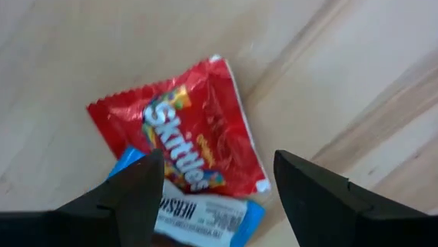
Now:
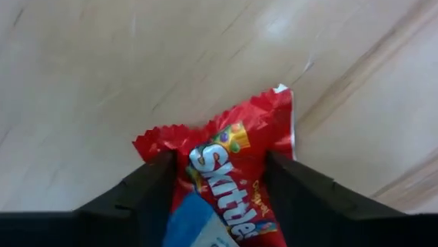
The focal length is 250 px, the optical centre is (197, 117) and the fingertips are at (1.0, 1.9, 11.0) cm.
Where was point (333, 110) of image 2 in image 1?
[276, 81]
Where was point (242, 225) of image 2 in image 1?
[192, 171]
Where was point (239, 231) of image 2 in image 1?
[191, 177]
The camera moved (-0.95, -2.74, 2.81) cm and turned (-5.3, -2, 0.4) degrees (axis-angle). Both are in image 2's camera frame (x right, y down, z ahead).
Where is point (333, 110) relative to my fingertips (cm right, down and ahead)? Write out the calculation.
Match in image 1: (276, 81)
Lens distortion: small
With the camera's turn undone = (276, 81) rotated by (5.3, 2, -0.4) degrees = (287, 56)
Shift in y = 56 - 110 = -54 px
Pixels from centre = 56 - 117 = -61 px
Depth = (focal length * move down - pixels from centre * move ahead) / shift = (250 * (-2.74) - (-61) * 2.81) / (-54) = (-685 - (-171.41)) / (-54) = -513.59 / (-54) = 9.5 cm
Right of the camera = (x - centre x) * depth / focal length = (333 - 197) * 9.5 / 250 = 5.2 cm
Down from the camera = (y - centre y) * depth / focal length = (110 - 117) * 9.5 / 250 = -0.3 cm
Offset = (right, down, depth) - fingertips = (5.2, -0.3, 9.5) - (1.0, 1.9, 11.0) = (4.2, -2.2, -1.5) cm
Between the fingers? no
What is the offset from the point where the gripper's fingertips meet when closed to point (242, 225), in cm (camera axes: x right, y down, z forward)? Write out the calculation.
Match in image 1: (192, 171)
Lens distortion: small
With the camera's turn undone = (192, 171) rotated by (5.3, 2, -0.4) degrees = (201, 147)
Shift in y = 147 - 225 = -78 px
Pixels from centre = 147 - 117 = 30 px
Depth = (focal length * move down - pixels from centre * move ahead) / shift = (250 * (-2.74) - 30 * 2.81) / (-78) = (-685 - 84.3) / (-78) = -769.3 / (-78) = 9.9 cm
Right of the camera = (x - centre x) * depth / focal length = (242 - 197) * 9.9 / 250 = 1.8 cm
Down from the camera = (y - centre y) * depth / focal length = (225 - 117) * 9.9 / 250 = 4.3 cm
Offset = (right, down, depth) - fingertips = (1.8, 4.3, 9.9) - (1.0, 1.9, 11.0) = (0.8, 2.4, -1.1) cm
Between the fingers? no
